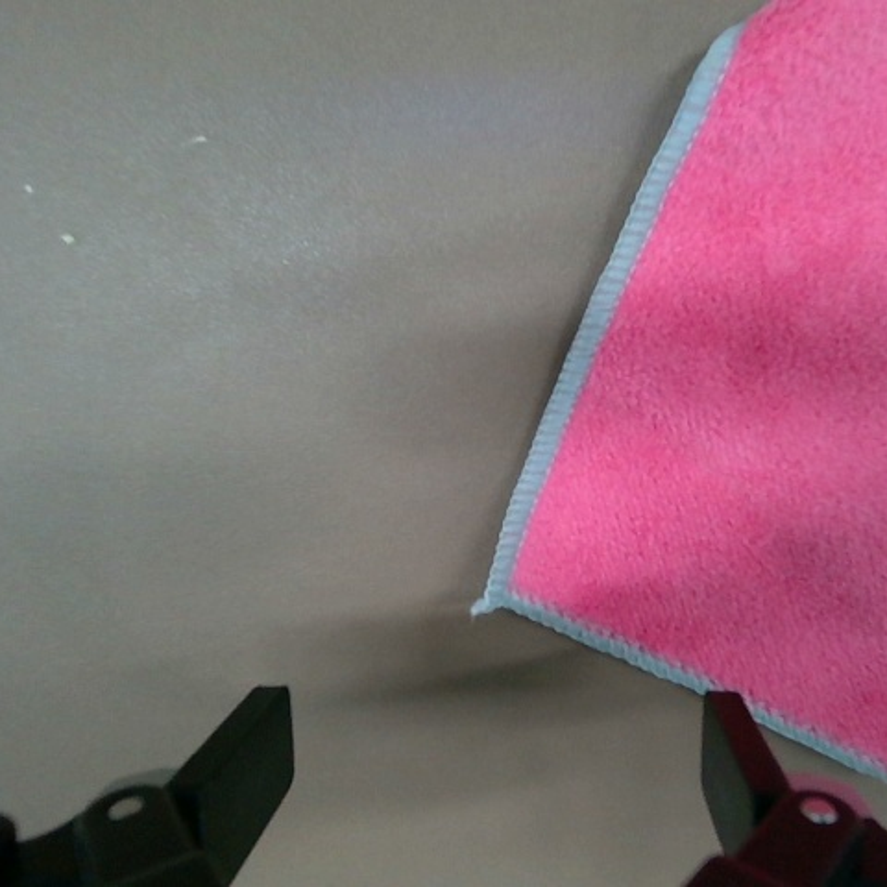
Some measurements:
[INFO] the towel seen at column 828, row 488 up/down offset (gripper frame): Up by 1.9 inches
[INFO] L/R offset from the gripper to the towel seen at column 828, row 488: Right by 3.1 inches
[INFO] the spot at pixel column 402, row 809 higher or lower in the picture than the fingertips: Lower
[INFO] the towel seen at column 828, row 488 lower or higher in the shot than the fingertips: Higher
